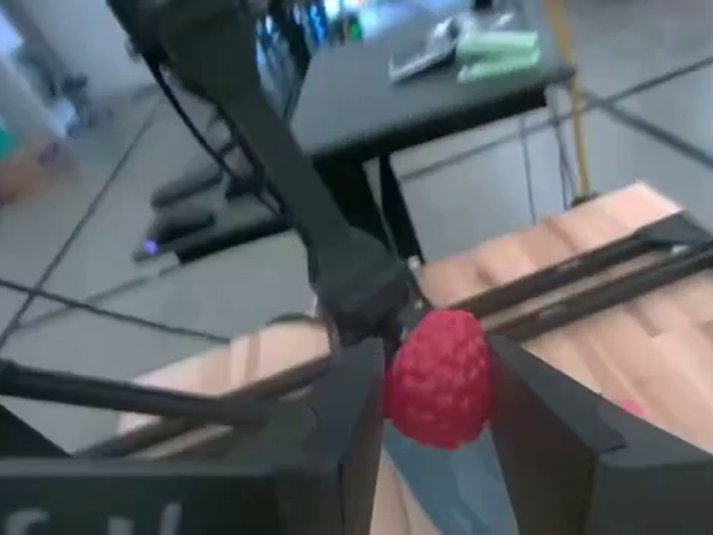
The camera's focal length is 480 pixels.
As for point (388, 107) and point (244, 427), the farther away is point (388, 107).
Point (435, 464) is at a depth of 43 centimetres.
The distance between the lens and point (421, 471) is 43 centimetres.
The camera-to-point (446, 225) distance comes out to 222 centimetres.
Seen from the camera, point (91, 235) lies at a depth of 363 centimetres.
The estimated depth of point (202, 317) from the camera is 229 centimetres.
